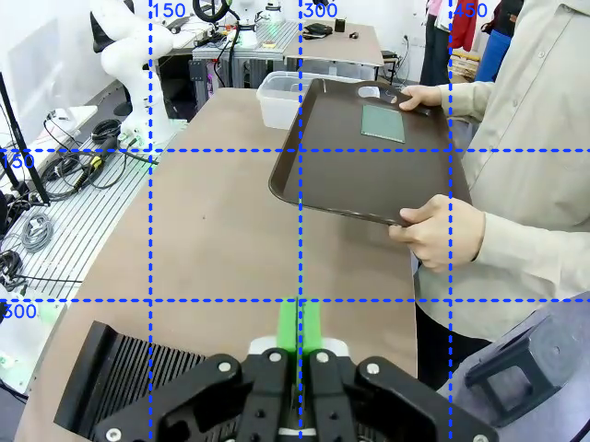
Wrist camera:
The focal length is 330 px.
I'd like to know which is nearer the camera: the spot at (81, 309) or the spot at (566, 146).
the spot at (566, 146)
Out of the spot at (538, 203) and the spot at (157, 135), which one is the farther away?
the spot at (157, 135)
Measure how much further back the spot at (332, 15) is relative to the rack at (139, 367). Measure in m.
approximately 2.356m
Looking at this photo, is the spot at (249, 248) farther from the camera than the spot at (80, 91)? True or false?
false
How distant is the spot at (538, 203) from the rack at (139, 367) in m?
approximately 0.618m
